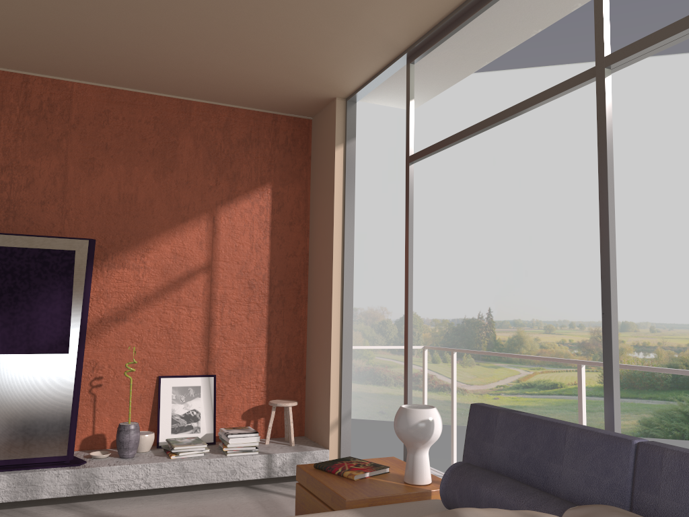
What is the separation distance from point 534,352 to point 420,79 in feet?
57.2

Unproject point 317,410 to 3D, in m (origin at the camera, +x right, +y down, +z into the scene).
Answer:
(-0.22, 1.28, 5.00)

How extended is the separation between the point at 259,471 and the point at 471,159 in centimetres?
1866

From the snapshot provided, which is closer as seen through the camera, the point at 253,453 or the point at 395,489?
the point at 395,489

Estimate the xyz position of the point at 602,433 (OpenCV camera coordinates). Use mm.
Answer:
(824, 560, 1905)

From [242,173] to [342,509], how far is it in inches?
134

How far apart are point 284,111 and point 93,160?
1681 mm

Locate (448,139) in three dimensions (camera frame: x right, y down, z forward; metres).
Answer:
(0.64, -0.73, 3.65)

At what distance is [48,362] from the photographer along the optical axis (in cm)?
411

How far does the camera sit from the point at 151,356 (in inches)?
189

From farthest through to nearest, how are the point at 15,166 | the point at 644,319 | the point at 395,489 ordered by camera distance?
the point at 644,319, the point at 15,166, the point at 395,489

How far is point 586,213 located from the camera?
20.4 meters

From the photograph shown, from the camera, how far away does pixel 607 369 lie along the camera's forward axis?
2404mm

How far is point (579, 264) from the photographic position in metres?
20.2

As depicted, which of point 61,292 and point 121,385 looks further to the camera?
point 121,385

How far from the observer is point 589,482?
1.90 m

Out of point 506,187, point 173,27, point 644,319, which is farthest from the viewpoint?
point 506,187

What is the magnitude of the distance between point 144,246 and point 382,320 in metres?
17.5

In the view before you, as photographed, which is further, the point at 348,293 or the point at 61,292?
the point at 348,293

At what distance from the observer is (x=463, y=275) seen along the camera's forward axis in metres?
21.3

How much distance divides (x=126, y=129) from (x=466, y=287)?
1756 cm

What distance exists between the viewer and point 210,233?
5.08 m

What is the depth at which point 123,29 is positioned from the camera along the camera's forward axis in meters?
3.90
